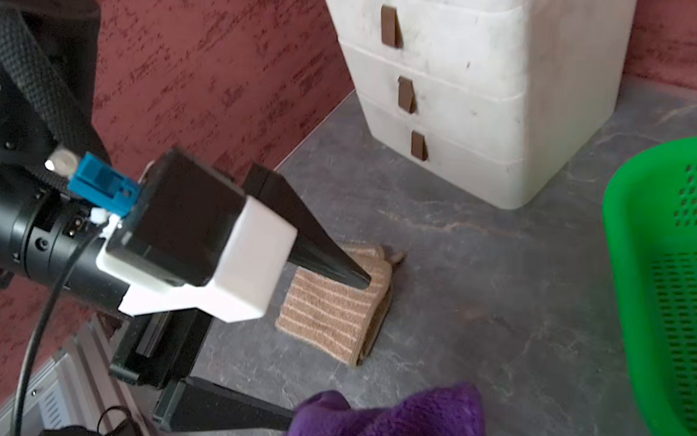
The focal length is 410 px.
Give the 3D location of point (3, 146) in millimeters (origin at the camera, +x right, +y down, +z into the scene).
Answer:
(-150, -28, 173)

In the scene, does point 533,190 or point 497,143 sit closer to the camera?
point 497,143

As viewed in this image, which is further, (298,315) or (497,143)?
(298,315)

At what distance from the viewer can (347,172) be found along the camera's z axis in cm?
64.0

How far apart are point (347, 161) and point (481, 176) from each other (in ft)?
0.730

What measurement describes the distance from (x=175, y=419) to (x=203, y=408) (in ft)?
0.043

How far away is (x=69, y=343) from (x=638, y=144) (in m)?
0.836

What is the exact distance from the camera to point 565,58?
429 mm

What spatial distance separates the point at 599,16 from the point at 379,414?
45.8cm

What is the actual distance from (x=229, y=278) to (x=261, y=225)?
20mm

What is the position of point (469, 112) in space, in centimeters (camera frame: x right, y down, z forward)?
(12.2, -9.7, 44.3)

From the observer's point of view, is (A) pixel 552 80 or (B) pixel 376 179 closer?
(A) pixel 552 80

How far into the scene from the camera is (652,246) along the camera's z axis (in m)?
0.424

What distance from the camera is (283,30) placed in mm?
690

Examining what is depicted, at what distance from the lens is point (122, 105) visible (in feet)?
1.869

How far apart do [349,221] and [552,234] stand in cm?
25.1

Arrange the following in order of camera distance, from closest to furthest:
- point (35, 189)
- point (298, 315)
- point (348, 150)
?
point (35, 189) → point (298, 315) → point (348, 150)

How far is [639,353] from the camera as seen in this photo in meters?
0.294

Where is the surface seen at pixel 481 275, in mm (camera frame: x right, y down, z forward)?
(149, 63, 471)

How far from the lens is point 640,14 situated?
0.539m

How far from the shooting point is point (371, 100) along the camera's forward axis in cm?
58.7

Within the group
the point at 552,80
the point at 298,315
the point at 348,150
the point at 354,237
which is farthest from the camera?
the point at 348,150

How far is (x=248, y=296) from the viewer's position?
12.4 centimetres
